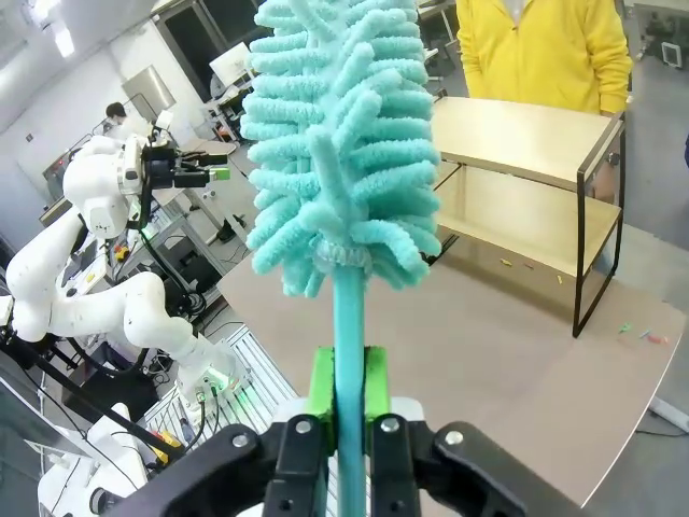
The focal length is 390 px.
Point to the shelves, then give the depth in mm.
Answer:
(517, 136), 552 mm

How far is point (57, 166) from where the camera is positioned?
4.874 metres

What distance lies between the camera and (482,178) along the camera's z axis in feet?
2.656

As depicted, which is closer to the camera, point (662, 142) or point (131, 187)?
point (131, 187)

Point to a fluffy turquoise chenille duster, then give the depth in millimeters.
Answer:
(339,140), 109 millimeters

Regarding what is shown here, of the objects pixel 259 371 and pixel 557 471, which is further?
pixel 259 371

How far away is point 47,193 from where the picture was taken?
4945mm

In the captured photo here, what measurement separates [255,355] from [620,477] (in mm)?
1378

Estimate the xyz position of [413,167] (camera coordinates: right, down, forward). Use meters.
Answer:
(0.021, -0.029, 0.113)

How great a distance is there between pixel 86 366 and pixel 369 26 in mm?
2661

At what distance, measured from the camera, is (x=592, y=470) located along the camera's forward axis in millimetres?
461

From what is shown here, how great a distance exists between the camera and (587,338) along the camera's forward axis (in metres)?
0.616

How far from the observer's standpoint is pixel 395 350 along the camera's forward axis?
79.4 cm

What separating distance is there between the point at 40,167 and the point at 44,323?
5998 mm

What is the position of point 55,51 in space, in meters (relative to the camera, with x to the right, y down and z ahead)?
(-3.420, -2.535, 3.155)

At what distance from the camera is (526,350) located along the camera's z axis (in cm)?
66.2

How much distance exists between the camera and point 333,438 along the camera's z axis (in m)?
0.111

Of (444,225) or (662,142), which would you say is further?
(662,142)

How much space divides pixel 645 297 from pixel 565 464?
1.198ft
